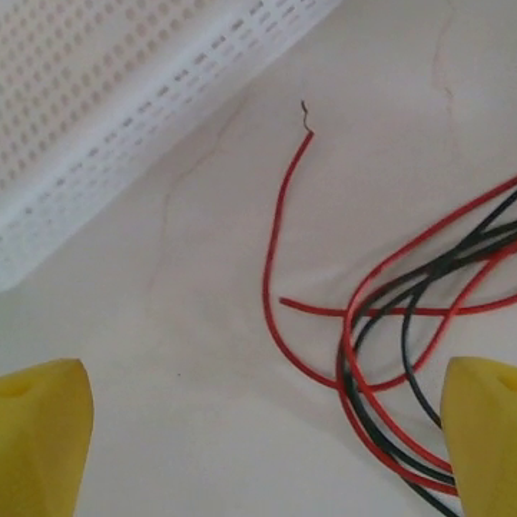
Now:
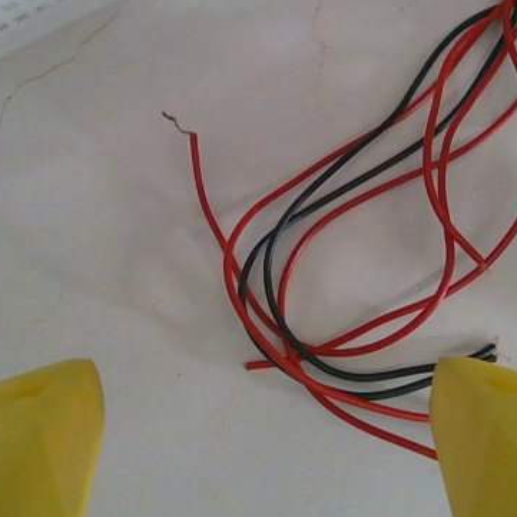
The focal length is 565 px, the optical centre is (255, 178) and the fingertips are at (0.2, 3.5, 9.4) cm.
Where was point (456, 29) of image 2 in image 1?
out of view
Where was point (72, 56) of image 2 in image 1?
[214, 146]
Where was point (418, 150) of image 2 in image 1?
out of view
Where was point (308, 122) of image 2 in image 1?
[447, 172]
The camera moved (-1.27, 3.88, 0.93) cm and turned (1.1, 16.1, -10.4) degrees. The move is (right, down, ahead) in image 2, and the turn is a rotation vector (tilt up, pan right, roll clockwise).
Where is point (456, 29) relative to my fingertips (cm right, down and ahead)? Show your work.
Same point in image 1: out of view, so can't triangulate
Estimated depth ≈ 26.9 cm
Right of the camera = (x - centre x) × depth / focal length = (456 - 255) × 26.9 / 565 = 9.6 cm
Down from the camera = (y - centre y) × depth / focal length = (29 - 178) × 26.9 / 565 = -7.1 cm
Offset = (right, down, depth) - fingertips = (9.6, -7.1, 26.9) - (0.2, 3.5, 9.4) = (9.4, -10.6, 17.5) cm
If I closed now, would that point be between the fingertips? no
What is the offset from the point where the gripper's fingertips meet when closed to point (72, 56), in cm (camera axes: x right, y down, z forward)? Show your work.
Same point in image 1: (214, 146)
Lens distortion: small
With the camera's turn undone = (214, 146) rotated by (-1.1, -16.1, 10.4) degrees = (54, 133)
Parallax in y = 133 - 56 = 77 px
Pixels from centre = 133 - 178 = -45 px
Depth = (focal length × move down - pixels from centre × move ahead) / parallax = (565 × 3.88 - (-45) × 0.93) / 77 = (2192.2 - (-41.85)) / 77 = 2234.05 / 77 = 29.0 cm
Right of the camera = (x - centre x) × depth / focal length = (72 - 255) × 29.0 / 565 = -9.4 cm
Down from the camera = (y - centre y) × depth / focal length = (56 - 178) × 29.0 / 565 = -6.3 cm
Offset = (right, down, depth) - fingertips = (-9.4, -6.3, 29.0) - (0.2, 3.5, 9.4) = (-9.6, -9.8, 19.6) cm
If I closed now, would that point be between the fingertips? no
